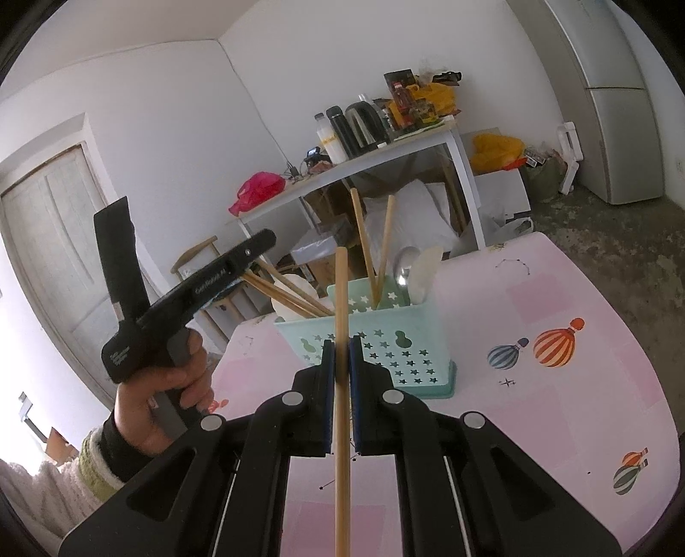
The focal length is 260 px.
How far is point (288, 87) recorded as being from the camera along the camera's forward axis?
6.208ft

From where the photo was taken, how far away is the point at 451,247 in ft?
4.591

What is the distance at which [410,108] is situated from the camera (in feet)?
3.195

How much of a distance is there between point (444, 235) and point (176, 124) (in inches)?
81.13

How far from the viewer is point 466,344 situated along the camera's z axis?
1.050 ft

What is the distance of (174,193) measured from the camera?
1.473 metres

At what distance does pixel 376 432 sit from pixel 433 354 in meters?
0.193

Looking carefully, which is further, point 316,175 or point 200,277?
point 316,175

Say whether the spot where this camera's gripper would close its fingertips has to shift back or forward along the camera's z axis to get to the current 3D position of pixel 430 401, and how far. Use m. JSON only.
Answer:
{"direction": "forward", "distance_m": 0.146}

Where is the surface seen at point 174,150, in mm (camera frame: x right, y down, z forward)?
(-1200, -961, 1459)

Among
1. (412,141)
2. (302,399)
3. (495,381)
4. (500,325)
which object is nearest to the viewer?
(302,399)

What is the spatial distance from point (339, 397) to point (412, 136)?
801mm

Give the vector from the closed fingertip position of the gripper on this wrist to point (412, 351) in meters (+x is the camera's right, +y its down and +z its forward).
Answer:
(0.071, 0.031, 0.117)

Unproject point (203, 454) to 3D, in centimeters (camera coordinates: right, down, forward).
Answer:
(-3.4, 4.3, 5.0)

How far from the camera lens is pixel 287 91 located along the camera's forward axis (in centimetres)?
192.5

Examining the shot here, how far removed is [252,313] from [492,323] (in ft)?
5.945

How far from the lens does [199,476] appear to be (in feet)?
0.139

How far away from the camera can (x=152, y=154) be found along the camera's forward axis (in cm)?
131.6

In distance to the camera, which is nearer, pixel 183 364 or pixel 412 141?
pixel 183 364

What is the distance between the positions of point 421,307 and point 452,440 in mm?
156

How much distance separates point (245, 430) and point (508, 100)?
2.208 meters

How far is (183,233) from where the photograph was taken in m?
1.527

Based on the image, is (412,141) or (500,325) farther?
(412,141)

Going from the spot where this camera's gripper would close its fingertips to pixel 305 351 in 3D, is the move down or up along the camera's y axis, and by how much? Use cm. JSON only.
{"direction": "down", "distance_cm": 4.7}

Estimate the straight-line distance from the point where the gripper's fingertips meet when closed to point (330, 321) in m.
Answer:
0.132

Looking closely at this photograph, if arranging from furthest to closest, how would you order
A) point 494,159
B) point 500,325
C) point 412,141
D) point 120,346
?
1. point 494,159
2. point 412,141
3. point 500,325
4. point 120,346

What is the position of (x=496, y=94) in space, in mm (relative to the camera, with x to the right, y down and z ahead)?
(1136, -1359, 1281)
